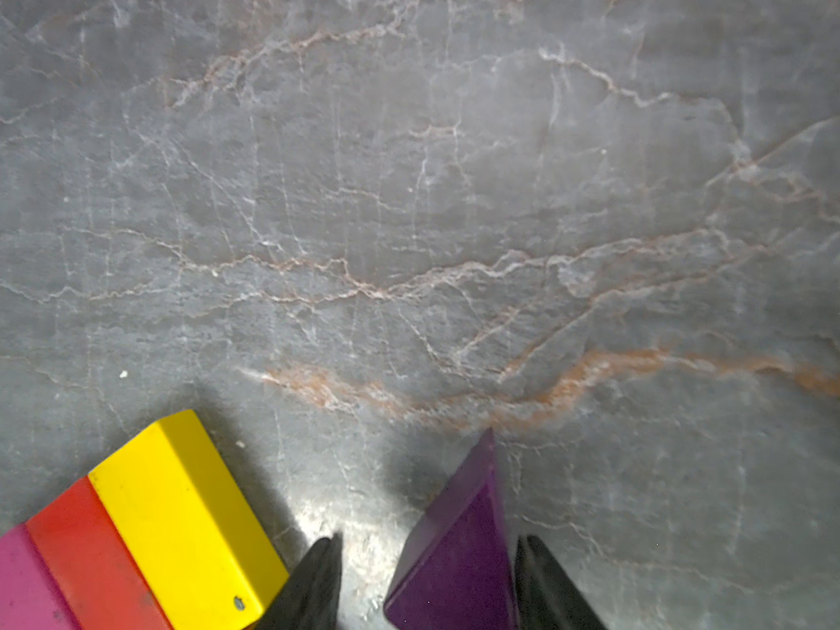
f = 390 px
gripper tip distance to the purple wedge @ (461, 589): 1.4 centimeters.
